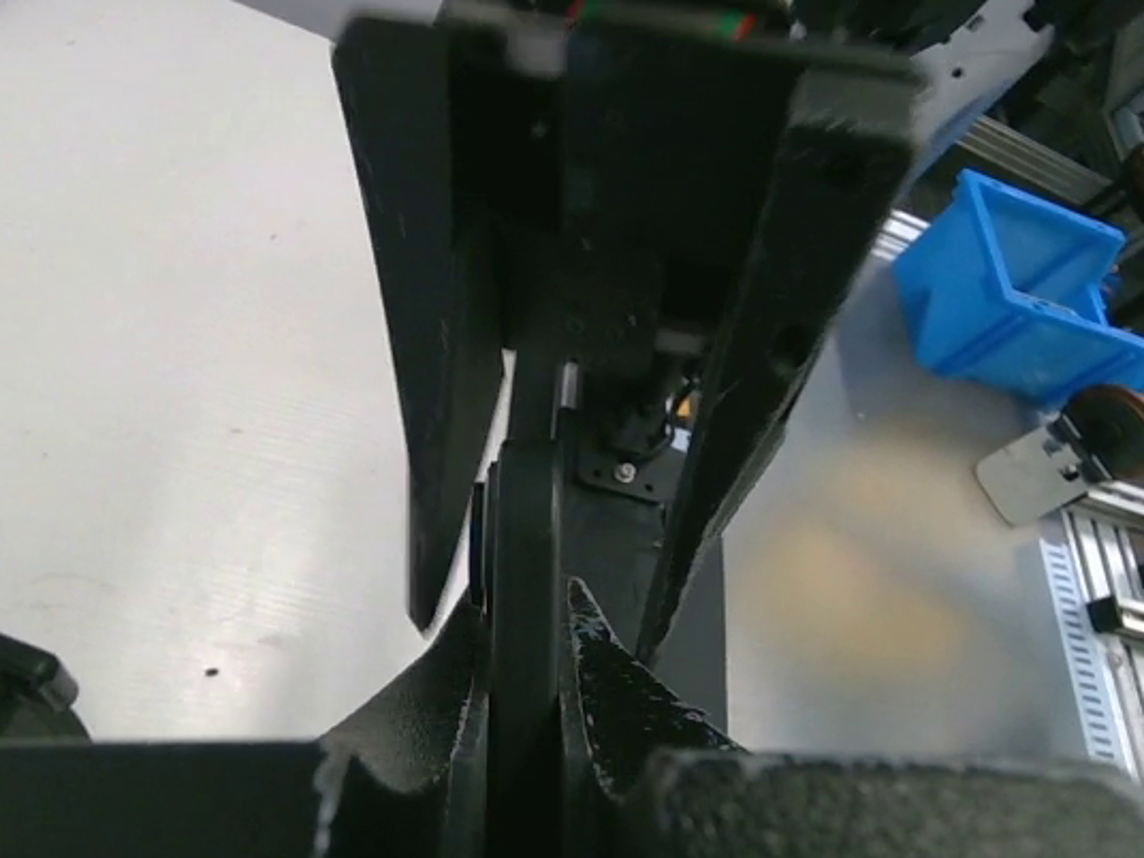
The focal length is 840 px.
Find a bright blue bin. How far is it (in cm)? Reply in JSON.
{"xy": [999, 282], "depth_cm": 71.2}
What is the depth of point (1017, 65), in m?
0.418
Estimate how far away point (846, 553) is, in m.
0.654
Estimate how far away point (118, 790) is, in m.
0.033
